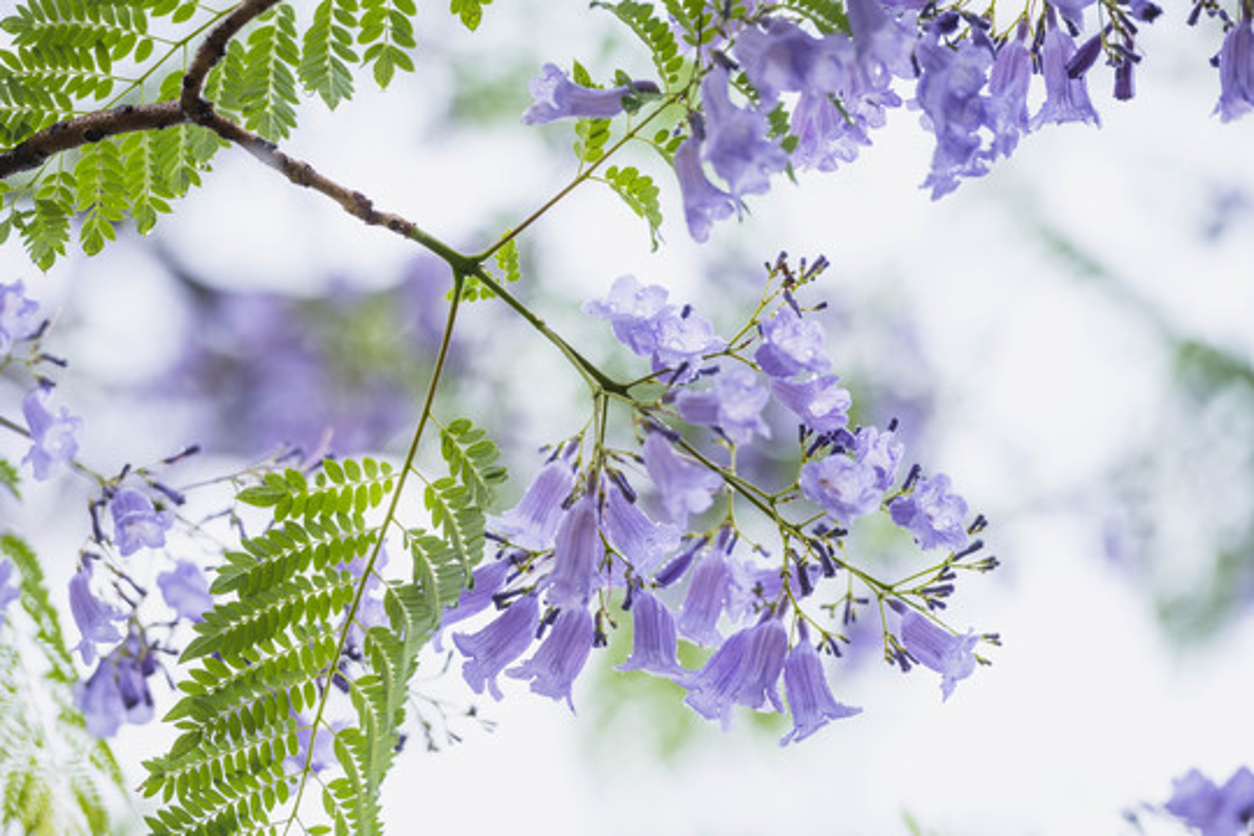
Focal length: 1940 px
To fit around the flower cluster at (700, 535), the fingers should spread 18 centimeters.
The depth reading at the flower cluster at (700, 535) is 68 centimeters.
